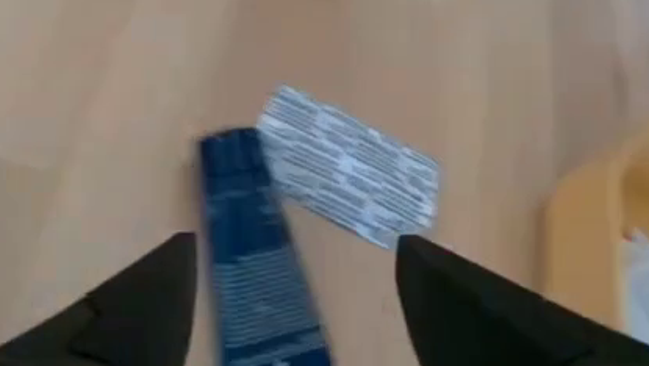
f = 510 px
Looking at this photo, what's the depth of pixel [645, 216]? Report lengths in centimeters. It's 28.6 cm away.
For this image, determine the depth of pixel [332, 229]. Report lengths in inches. About 8.9 in from the camera.
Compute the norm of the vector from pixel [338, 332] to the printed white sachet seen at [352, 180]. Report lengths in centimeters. 6.7 cm or so.
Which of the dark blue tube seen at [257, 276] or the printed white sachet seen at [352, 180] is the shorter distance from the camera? Should be the dark blue tube.
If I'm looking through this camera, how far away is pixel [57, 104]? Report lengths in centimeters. It's roughly 20.0 cm from the lens.
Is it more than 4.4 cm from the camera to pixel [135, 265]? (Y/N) Y
